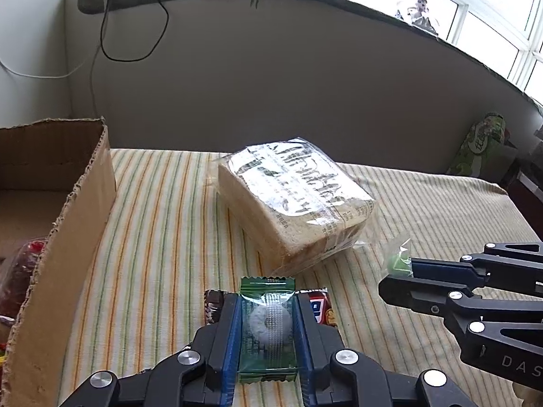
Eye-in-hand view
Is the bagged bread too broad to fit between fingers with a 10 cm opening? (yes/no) No
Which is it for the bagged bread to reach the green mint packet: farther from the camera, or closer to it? closer
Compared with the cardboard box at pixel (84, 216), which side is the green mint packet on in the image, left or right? right
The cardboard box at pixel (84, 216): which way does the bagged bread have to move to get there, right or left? left
